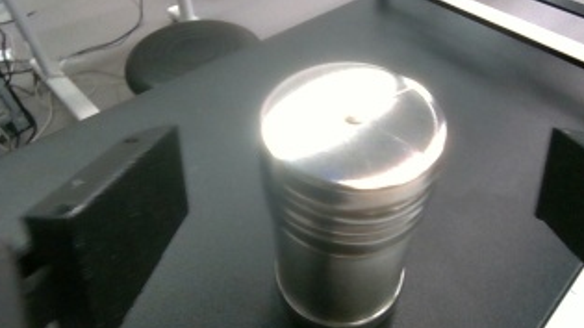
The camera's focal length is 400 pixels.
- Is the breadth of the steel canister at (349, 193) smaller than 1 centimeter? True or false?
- false
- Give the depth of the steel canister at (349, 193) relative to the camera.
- Maybe 71 millimeters.
